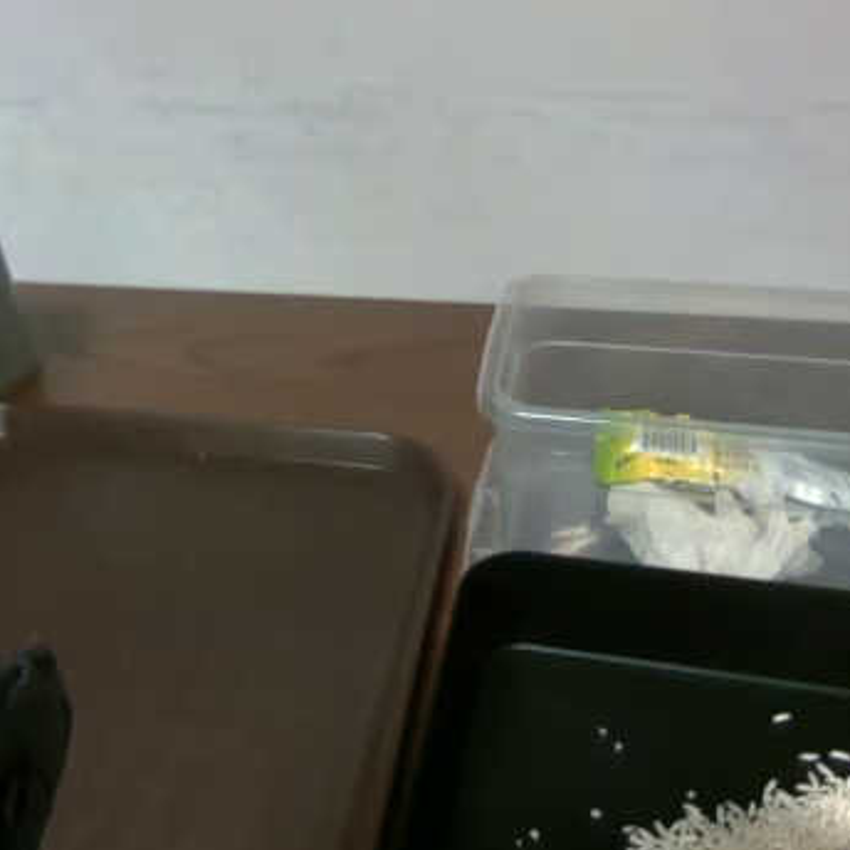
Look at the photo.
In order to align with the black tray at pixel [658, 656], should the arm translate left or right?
Right
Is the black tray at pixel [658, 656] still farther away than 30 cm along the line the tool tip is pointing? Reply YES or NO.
NO
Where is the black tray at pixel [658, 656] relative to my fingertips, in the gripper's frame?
8.3 cm right, then 14.4 cm down, then 17.6 cm forward
